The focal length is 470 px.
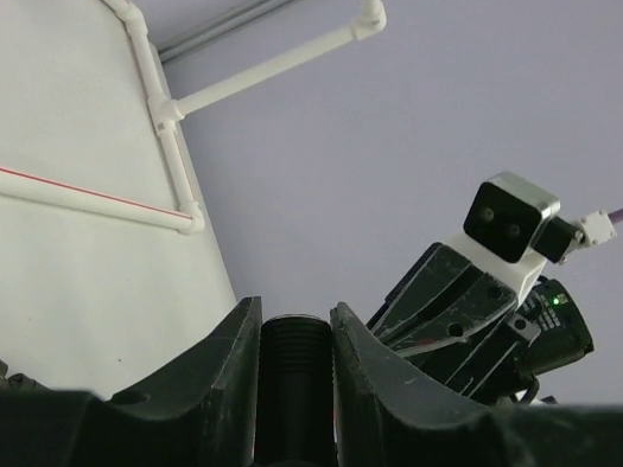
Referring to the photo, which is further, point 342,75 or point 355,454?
point 342,75

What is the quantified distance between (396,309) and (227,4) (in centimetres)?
82.6

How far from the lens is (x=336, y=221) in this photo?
85.5 centimetres

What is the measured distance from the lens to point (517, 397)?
334mm

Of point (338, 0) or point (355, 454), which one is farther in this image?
point (338, 0)

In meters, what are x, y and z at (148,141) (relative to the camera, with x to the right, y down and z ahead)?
(-0.253, -0.143, 0.715)

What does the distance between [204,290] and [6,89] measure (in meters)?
0.382

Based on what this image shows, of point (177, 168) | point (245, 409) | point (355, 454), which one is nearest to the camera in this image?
point (355, 454)

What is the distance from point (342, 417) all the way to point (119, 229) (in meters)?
0.507

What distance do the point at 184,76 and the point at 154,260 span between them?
49.7cm

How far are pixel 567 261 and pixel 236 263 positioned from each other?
0.575m

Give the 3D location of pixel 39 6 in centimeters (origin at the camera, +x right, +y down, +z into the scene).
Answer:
(-33.0, -27.6, 55.5)

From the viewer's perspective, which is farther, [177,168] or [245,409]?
[177,168]

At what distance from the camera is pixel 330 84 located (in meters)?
0.882

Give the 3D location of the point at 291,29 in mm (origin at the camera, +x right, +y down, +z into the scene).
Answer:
(-40, -394, 907)

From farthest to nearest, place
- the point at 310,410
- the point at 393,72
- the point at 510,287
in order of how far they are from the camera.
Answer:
1. the point at 393,72
2. the point at 510,287
3. the point at 310,410

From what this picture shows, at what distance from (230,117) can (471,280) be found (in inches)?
29.20

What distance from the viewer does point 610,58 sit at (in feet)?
2.575

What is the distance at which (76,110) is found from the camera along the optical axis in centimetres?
55.4

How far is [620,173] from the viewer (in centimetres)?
76.5

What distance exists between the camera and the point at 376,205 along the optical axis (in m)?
0.842

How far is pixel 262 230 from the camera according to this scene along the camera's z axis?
34.72 inches

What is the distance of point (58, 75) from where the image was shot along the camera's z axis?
54.2cm
